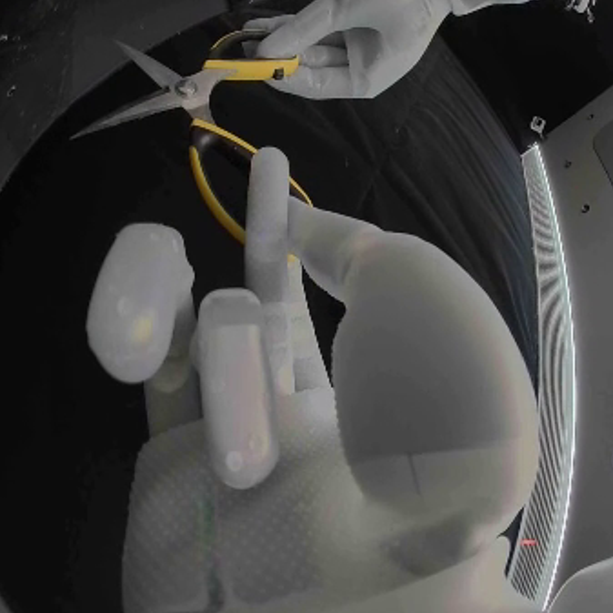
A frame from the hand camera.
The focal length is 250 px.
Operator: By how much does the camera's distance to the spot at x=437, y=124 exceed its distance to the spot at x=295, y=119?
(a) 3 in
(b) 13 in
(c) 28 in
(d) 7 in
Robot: b
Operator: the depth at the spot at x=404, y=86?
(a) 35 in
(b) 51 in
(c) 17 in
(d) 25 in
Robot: a
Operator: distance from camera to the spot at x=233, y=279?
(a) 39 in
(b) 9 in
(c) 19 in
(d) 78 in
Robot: c
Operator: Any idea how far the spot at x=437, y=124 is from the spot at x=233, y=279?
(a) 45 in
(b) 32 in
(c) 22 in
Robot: a
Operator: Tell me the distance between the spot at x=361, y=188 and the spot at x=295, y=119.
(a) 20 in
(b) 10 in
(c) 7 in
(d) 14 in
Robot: b
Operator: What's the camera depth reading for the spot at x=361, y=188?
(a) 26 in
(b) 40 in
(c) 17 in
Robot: a
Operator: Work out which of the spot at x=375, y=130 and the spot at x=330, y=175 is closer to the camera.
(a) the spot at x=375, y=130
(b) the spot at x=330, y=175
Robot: b
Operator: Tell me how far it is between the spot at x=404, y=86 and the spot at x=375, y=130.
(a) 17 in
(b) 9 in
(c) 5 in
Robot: a
